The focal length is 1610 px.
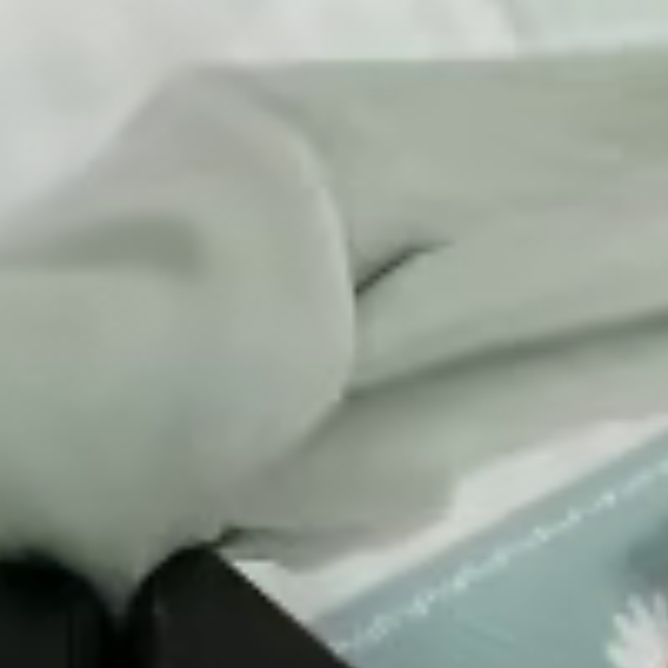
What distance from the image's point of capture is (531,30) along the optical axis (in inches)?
43.68

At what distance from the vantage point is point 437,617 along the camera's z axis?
81.4 cm

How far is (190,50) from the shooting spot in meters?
0.88

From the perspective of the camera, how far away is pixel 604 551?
912mm

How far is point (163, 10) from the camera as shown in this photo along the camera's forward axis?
884 mm

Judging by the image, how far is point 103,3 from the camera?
85.6 centimetres

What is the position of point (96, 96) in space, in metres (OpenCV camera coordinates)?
(-0.122, -0.123, 0.821)

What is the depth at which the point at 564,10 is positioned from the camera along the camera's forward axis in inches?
45.18

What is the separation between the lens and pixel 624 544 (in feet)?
3.03

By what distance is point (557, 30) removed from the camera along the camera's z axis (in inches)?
44.48
